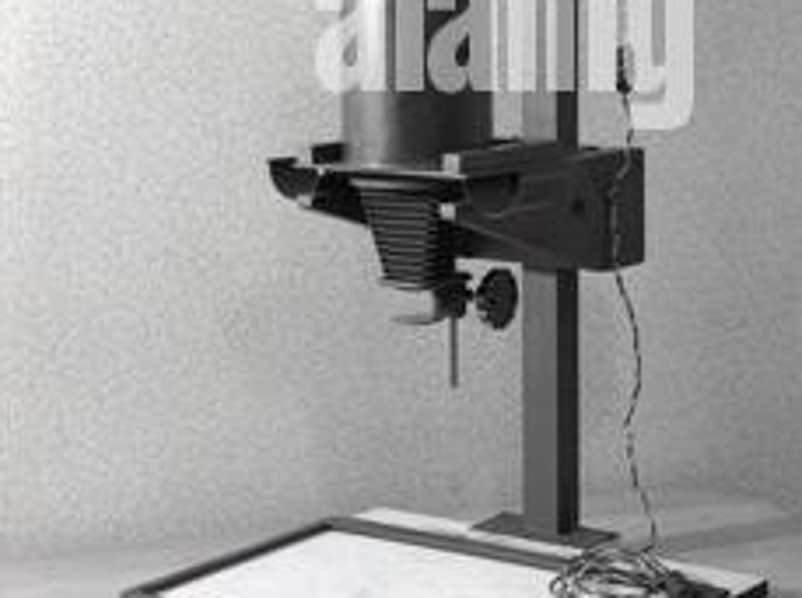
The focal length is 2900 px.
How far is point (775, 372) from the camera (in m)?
3.135
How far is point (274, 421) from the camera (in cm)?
289.5
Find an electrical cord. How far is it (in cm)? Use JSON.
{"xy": [614, 557], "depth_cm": 253.5}
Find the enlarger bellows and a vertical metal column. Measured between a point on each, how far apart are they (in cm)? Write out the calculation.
Enlarger bellows: at (408, 236), depth ≈ 242.2 cm
Vertical metal column: at (548, 92), depth ≈ 257.4 cm
Gap in the image plane ≈ 16.9 cm
Depth gap = 257.4 - 242.2 = 15.2 cm
Total distance = sqrt(gap in the image plane^2 + depth gap^2) = sqrt(16.9^2 + 15.2^2) = 22.7 cm
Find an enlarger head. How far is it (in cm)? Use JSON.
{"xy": [418, 40], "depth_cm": 238.0}
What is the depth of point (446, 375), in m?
2.965
